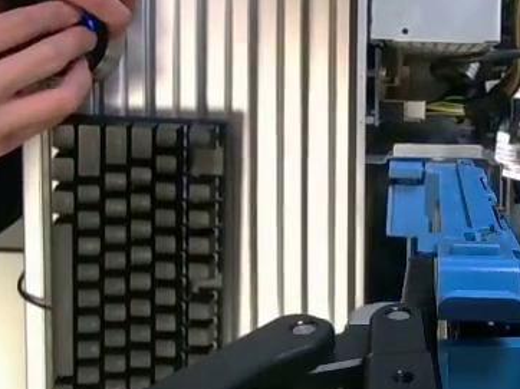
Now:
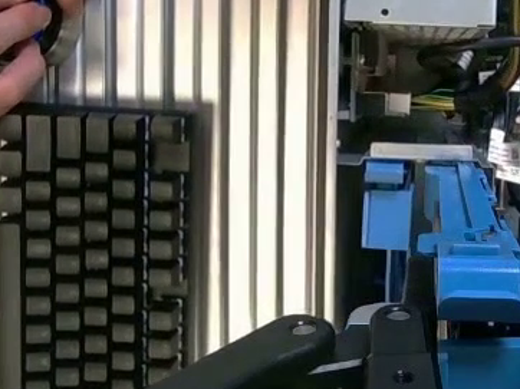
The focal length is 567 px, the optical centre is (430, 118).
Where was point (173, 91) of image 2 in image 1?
[206, 102]
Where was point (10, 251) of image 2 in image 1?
[63, 249]
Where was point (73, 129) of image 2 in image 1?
[120, 138]
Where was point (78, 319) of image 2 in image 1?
[124, 310]
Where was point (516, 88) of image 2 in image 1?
[519, 95]
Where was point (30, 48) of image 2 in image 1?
[80, 65]
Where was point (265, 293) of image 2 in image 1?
[291, 284]
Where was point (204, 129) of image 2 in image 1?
[235, 136]
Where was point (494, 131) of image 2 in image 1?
[500, 134]
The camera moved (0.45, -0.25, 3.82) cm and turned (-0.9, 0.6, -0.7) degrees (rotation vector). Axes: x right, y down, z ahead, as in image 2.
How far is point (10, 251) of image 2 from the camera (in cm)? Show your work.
Match in image 1: (63, 249)
Lens distortion: too large to triangulate
Depth ≈ 36.9 cm
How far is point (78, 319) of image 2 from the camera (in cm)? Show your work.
Match in image 1: (124, 310)
Lens distortion: too large to triangulate
Depth ≈ 37.2 cm
